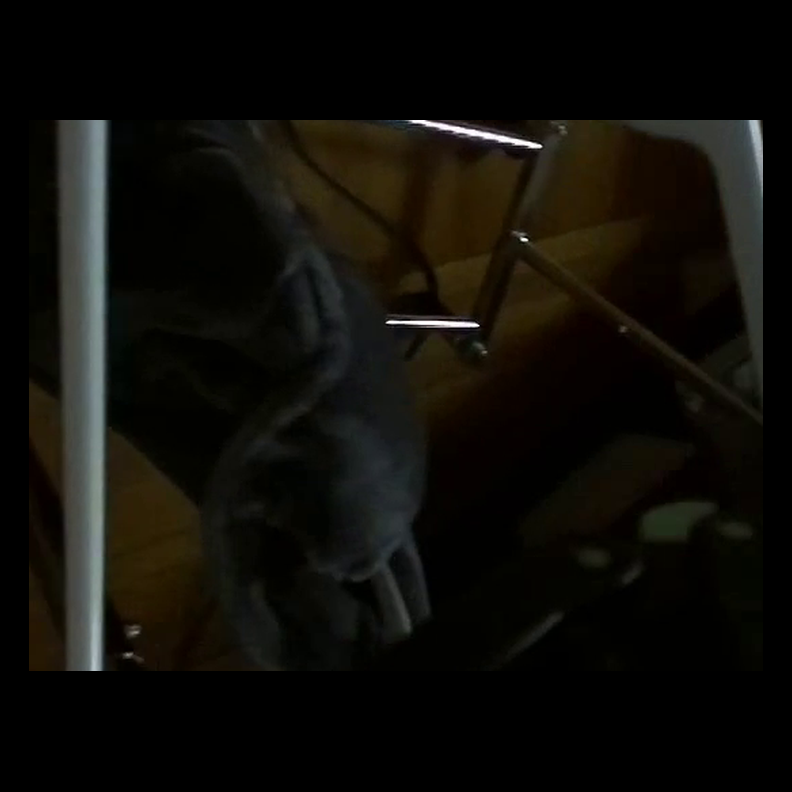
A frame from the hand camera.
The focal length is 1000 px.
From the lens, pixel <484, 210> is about 1.41 m away.
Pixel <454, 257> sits 1.43 m from the camera.
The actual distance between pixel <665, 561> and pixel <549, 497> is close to 1.38 m.
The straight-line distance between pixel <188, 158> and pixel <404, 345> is 0.96 m.
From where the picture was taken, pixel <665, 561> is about 0.12 m away.
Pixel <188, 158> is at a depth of 0.47 m.
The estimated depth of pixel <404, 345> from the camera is 1.42 m.
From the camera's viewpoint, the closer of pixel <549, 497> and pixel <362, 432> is pixel <362, 432>.
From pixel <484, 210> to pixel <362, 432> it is 1.00 m.
